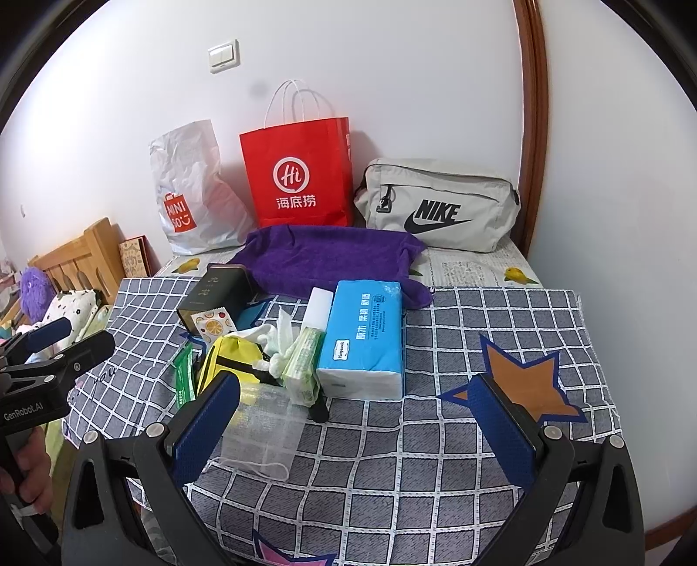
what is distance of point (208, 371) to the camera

11.1 inches.

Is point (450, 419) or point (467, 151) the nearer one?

Point (450, 419).

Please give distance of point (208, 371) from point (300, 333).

5.0 inches.

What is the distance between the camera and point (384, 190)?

21.6 inches.

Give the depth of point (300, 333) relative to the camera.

12.2 inches.

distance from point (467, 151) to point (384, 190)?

11.1 inches.

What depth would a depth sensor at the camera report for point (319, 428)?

10.5 inches.

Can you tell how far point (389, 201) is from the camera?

21.3 inches.

